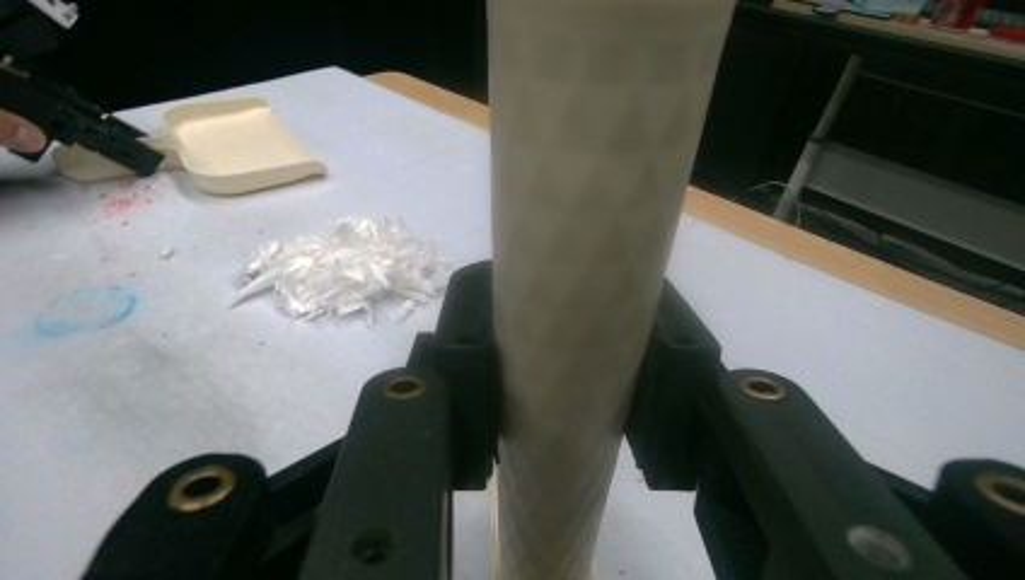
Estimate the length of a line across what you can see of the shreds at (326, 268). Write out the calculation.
Actual span: about 13.0 cm
Edge pixels: (247, 268), (448, 268)
Apparent span = 448 - 247 = 201 px
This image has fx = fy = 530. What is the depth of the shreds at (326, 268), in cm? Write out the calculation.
Depth = focal length * actual span / apparent span = 530 * 13.0 / 201 = 34.3 cm
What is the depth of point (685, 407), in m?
0.078
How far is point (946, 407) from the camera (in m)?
0.307
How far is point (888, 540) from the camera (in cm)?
4.8
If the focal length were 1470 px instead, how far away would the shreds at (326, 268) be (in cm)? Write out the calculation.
Depth = focal length * actual span / apparent span = 1470 * 13.0 / 201 = 95.1 cm
